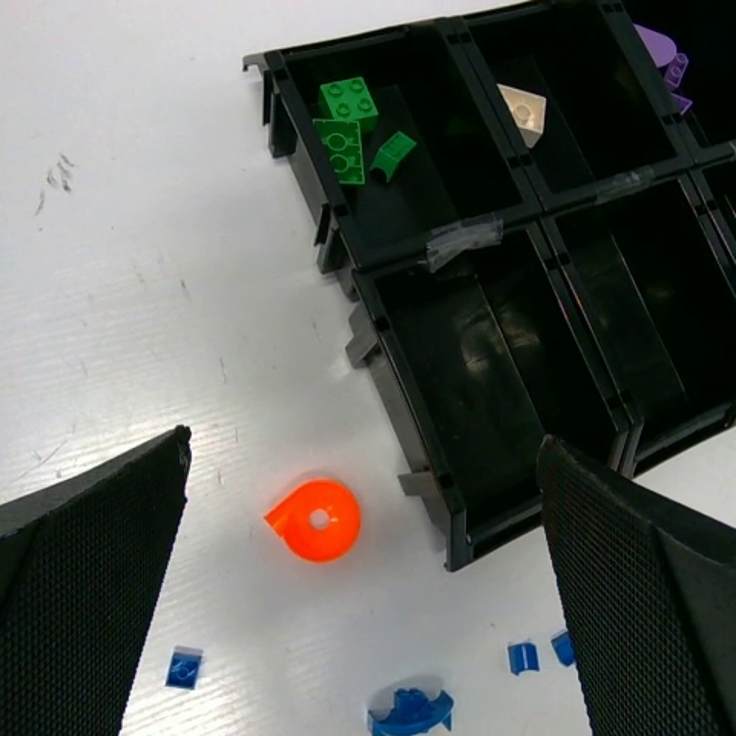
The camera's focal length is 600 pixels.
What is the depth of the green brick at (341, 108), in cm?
41.5
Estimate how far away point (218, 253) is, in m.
0.39
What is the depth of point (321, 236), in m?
0.36
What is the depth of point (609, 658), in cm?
10.1
